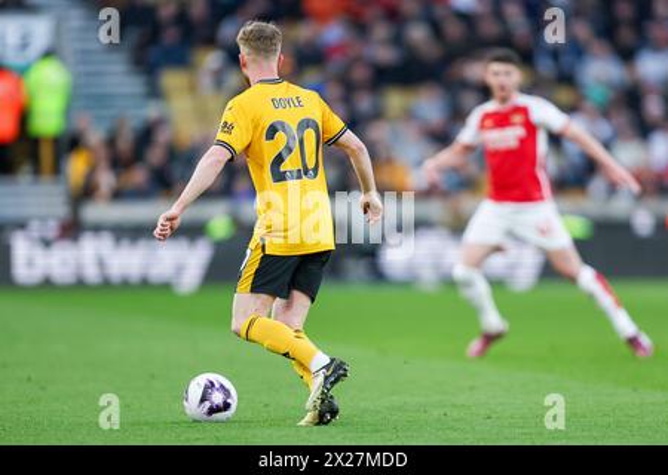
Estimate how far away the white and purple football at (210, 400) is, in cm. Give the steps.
Opposite edges: (183, 398), (238, 398)
Real span: about 30.2 cm
Span in the image = 238 - 183 = 55 px
Focal length: about 1590 px
Distance from the camera = focal length * real span / span in the image = 1590 * 30.2 / 55 = 873.1 cm
